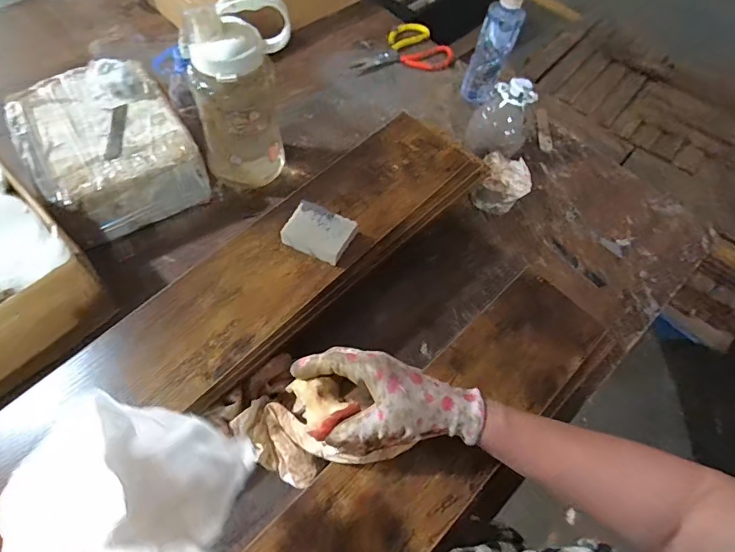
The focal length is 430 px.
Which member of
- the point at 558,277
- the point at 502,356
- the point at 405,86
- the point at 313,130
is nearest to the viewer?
the point at 502,356

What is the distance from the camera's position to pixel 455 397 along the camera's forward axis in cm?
38.2

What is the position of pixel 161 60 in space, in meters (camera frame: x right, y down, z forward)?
(-0.331, -0.343, 0.691)

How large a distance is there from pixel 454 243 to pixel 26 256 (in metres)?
0.521

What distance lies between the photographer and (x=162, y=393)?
40.1 centimetres

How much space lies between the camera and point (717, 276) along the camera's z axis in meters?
1.206

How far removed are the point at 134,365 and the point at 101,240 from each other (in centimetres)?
25.5

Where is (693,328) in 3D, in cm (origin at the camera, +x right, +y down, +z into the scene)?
(95.0, 15.5, 132.1)

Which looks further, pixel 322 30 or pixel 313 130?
pixel 322 30

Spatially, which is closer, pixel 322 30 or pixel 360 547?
pixel 360 547

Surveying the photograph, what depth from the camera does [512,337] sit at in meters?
0.514

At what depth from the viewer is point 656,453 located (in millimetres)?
356

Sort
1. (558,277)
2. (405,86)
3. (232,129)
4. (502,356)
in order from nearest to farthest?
(502,356) < (232,129) < (558,277) < (405,86)

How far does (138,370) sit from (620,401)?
4.423ft

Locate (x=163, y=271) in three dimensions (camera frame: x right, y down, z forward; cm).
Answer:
(-27.9, -0.6, 58.1)

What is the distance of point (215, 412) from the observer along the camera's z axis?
0.435 metres

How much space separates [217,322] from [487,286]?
0.372m

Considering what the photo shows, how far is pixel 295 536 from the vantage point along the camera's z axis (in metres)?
0.385

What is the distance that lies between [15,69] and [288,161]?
545mm

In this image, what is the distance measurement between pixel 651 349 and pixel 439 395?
1181 mm

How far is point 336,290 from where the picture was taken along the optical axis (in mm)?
503

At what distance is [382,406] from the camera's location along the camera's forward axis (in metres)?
0.375

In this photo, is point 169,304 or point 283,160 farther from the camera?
point 283,160
